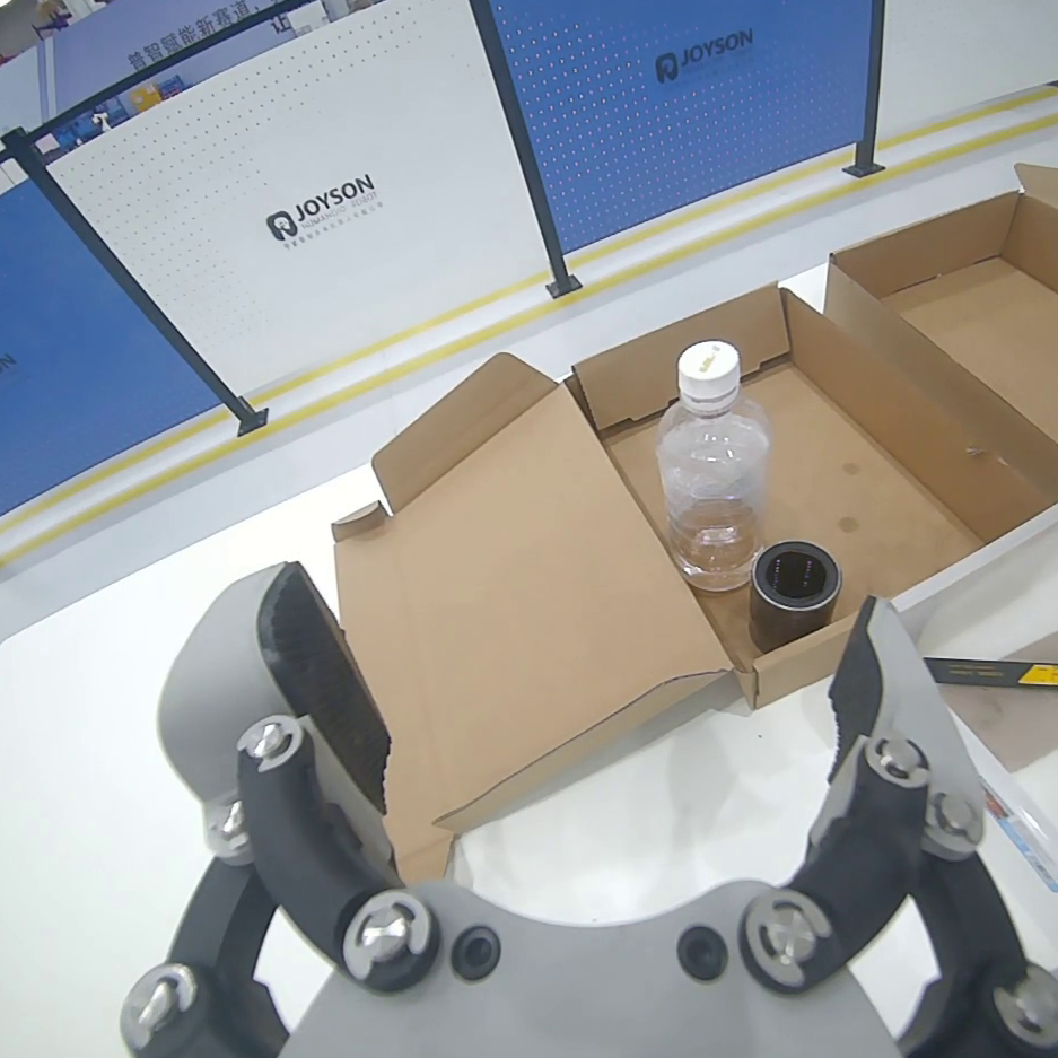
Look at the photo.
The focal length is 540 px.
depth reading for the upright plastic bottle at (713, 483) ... 30.6 centimetres
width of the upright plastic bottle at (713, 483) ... 6.2 centimetres
